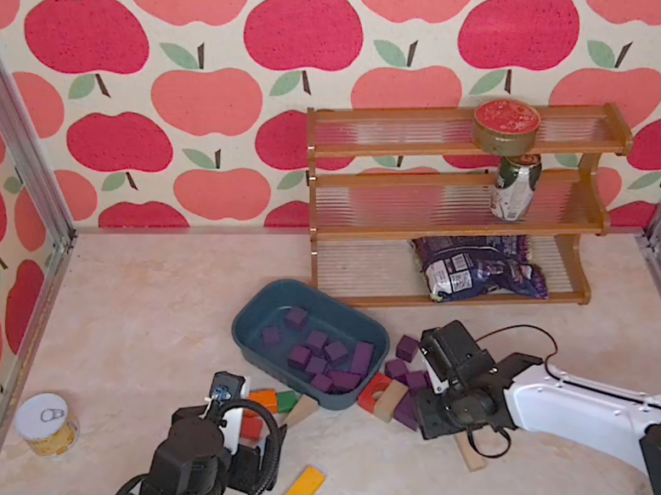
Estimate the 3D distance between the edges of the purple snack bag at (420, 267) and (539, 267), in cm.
20.5
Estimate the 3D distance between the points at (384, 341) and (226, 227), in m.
0.456
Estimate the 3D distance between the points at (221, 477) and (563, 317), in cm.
69.2
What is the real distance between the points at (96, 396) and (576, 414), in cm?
73.9
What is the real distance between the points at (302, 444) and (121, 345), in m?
0.363
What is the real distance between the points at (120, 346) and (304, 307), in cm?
32.3
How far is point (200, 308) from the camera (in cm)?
111.6
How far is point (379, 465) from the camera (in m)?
0.927
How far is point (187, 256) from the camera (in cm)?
120.0
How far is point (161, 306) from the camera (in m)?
1.121
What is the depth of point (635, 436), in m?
0.521
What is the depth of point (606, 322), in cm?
110.3
